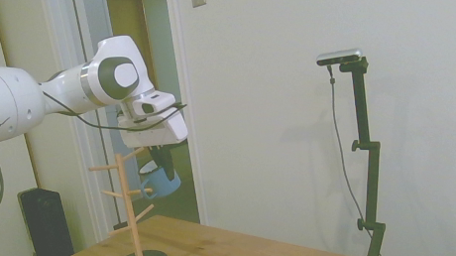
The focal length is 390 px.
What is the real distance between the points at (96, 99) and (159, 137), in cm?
17.0
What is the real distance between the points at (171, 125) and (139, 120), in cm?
9.3
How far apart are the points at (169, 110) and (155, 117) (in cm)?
3.4
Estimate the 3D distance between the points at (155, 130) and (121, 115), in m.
0.127
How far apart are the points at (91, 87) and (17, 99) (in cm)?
21.4
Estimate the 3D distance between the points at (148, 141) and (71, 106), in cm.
19.0
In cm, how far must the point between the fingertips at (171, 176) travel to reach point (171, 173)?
1.5
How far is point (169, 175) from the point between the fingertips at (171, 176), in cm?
1.6
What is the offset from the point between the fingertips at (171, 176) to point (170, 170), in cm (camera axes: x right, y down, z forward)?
0.0, -1.5, -1.7
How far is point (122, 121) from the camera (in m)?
0.947
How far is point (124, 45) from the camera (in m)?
0.823
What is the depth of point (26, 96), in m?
0.576
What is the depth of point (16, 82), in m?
0.568
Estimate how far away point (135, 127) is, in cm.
93.3
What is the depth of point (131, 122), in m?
0.928
